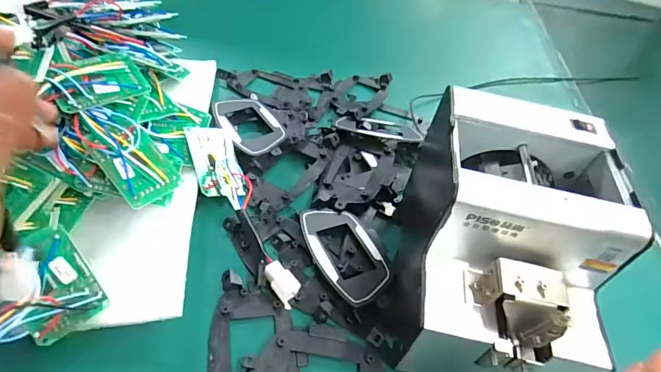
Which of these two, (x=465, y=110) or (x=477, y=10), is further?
(x=477, y=10)

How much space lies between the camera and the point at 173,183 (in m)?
0.369

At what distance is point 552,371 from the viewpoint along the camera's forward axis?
30.5 centimetres

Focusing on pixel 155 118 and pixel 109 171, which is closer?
pixel 109 171

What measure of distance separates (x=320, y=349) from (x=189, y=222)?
0.152 m

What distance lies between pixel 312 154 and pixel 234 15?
72.4 centimetres

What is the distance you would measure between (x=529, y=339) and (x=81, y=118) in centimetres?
37.6

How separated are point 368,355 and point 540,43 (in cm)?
66.5

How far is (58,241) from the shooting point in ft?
1.034

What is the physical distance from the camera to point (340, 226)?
403 mm

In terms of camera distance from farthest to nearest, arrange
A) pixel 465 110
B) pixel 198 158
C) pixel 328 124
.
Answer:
pixel 328 124 → pixel 198 158 → pixel 465 110

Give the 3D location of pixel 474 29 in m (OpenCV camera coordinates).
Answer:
(0.295, -0.321, 0.878)

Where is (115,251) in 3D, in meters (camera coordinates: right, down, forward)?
(-0.170, 0.052, 0.339)

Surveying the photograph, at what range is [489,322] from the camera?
275 millimetres

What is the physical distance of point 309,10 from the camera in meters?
1.062

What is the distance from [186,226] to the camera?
363 mm

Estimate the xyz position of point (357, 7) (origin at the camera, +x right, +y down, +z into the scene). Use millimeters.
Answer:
(67, -437, 1044)

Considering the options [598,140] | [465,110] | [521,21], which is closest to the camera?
[598,140]

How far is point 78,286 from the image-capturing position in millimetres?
307

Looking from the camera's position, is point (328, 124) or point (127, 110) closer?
point (127, 110)

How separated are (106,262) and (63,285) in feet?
0.109

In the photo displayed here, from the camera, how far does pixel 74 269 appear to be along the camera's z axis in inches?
12.29

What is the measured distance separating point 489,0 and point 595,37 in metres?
0.219
